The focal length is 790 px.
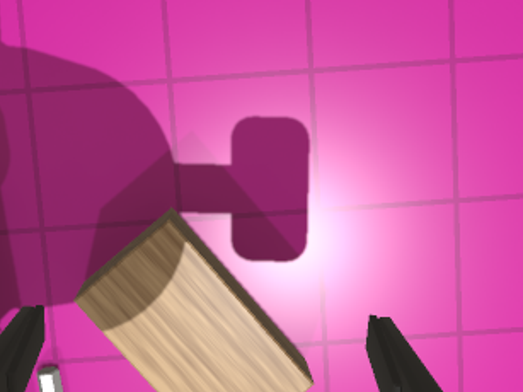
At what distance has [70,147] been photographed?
0.834 ft

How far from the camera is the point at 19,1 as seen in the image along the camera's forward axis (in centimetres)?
24.6

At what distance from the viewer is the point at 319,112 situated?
259 millimetres

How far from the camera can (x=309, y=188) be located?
0.262 meters

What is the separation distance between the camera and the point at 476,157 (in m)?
0.265

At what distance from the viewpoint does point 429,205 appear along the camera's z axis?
26.6 cm

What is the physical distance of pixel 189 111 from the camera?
0.838ft
